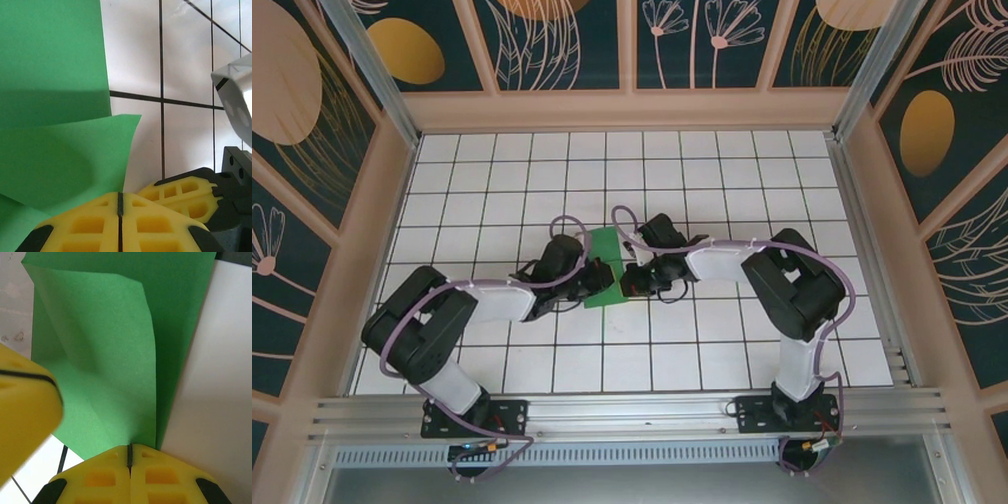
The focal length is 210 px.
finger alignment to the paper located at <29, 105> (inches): 1.7 left, 1.5 up
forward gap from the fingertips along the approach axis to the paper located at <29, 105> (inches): 0.9
